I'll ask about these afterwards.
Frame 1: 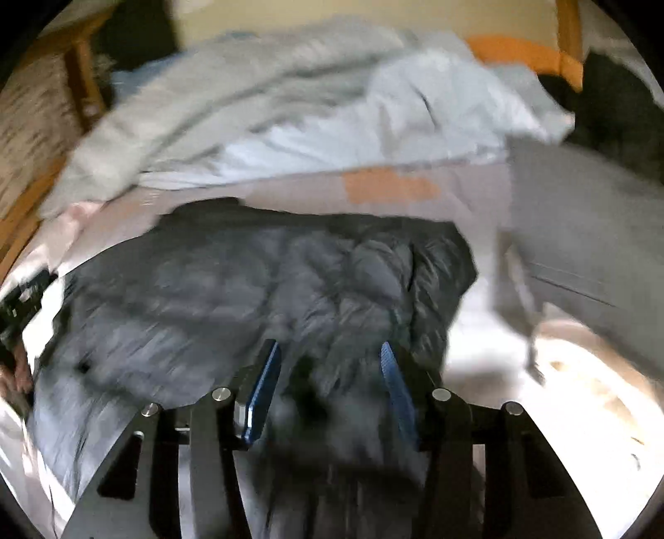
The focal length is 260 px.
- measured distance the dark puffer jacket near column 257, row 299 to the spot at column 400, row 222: 12.5 cm.
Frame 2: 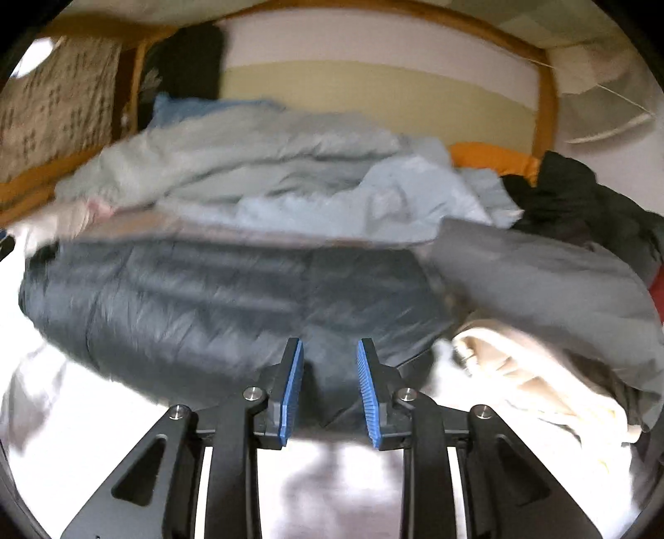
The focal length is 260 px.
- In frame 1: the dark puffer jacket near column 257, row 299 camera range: 18.0 cm.
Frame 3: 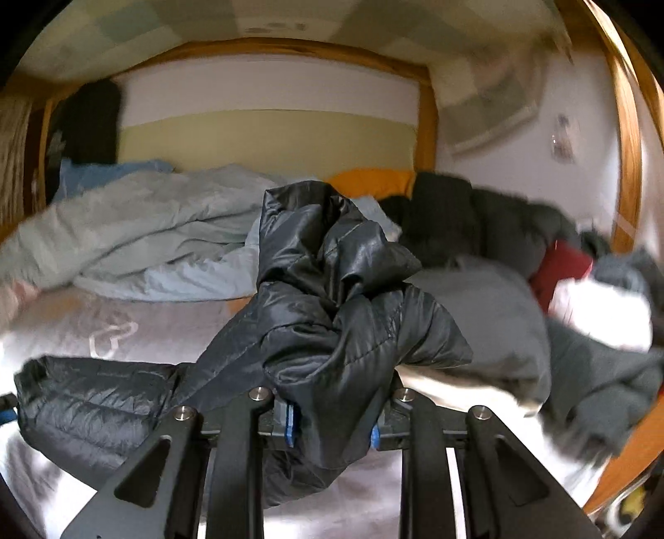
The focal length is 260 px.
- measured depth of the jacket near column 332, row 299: 10.8 cm.
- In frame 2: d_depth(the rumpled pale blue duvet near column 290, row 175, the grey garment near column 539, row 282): 44.5 cm.
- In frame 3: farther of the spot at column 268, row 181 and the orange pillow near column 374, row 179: The orange pillow near column 374, row 179.
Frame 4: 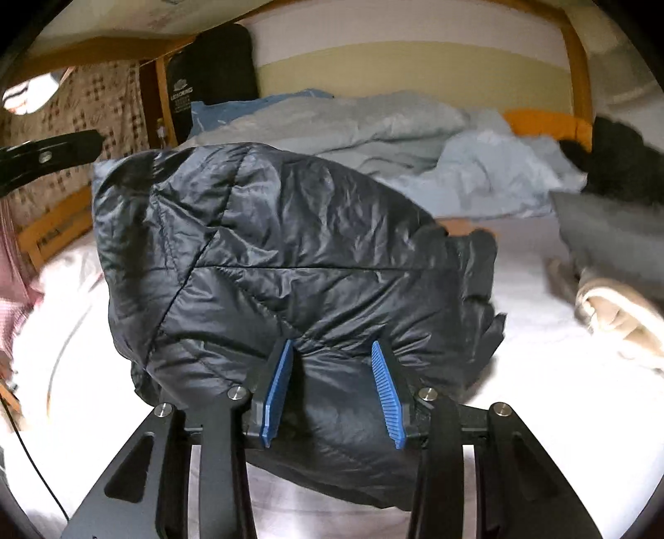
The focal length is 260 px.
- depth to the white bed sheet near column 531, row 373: 17.5 cm.
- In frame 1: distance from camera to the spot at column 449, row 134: 34.1 cm.
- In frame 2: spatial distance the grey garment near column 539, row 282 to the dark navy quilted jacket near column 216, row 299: 26.0 cm.
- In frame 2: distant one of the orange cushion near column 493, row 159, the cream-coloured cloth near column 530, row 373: The orange cushion.
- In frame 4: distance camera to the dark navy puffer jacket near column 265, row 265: 12.6 cm.
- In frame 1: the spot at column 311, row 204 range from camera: 31.9 cm.
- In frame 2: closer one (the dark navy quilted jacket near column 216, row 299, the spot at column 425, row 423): The spot at column 425, row 423.
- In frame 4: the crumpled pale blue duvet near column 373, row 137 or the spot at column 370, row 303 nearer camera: The spot at column 370, row 303.
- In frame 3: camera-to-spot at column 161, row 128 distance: 76.9 cm.
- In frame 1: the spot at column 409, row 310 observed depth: 15.3 cm.
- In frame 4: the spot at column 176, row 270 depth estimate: 12.1 cm.
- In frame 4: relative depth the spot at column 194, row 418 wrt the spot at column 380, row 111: -54.0 cm.
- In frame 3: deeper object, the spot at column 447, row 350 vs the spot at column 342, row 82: The spot at column 342, row 82.
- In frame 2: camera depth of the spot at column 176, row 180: 57.7 cm.
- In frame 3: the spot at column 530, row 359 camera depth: 22.5 cm.
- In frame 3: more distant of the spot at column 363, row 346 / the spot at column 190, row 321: The spot at column 190, row 321.
